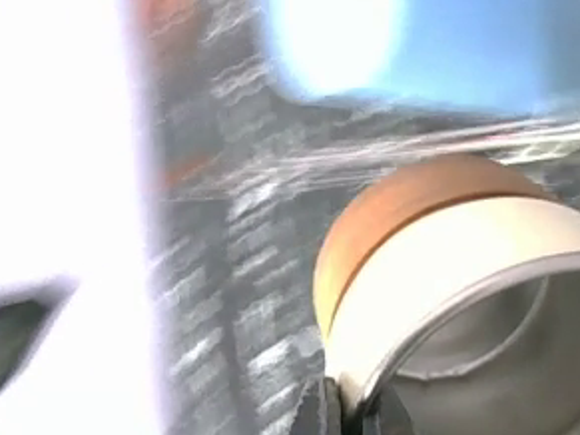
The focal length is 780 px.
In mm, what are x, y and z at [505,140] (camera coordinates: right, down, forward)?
(112, -40, 403)

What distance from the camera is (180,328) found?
846 millimetres

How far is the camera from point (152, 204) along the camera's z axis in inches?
35.06

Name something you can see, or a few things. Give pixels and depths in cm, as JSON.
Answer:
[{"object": "beige cup", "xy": [557, 360], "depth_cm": 17.8}]

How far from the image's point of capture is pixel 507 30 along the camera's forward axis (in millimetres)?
233

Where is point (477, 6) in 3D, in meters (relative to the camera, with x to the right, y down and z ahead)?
(0.054, -0.060, 0.227)

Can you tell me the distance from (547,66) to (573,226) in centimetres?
13.3

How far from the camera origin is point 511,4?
23.0 cm

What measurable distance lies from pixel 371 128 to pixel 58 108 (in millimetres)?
468

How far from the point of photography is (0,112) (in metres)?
0.838

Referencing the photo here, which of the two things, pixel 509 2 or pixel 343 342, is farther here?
pixel 509 2

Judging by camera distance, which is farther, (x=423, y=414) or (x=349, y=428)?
(x=423, y=414)

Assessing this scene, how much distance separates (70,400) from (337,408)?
81.6cm

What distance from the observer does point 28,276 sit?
2.800 feet

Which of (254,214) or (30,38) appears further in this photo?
(30,38)

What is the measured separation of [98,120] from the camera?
2.902 ft

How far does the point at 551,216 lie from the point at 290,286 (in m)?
0.495

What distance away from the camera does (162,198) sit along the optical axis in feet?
2.809
